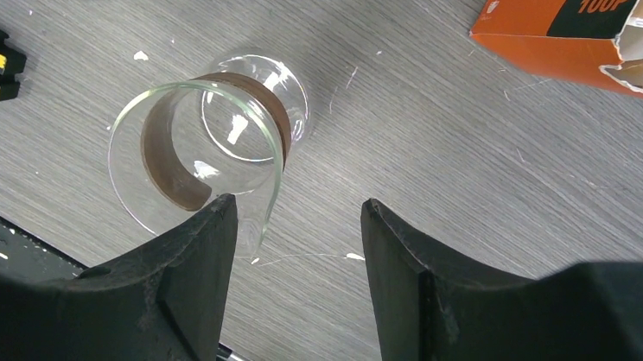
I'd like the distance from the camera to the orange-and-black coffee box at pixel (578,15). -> Around 150 mm.
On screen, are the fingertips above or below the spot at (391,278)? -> In the image, the fingertips are above the spot at (391,278).
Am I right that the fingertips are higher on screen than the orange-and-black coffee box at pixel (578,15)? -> No.
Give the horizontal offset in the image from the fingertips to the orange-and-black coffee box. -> My estimate is 114 mm right.
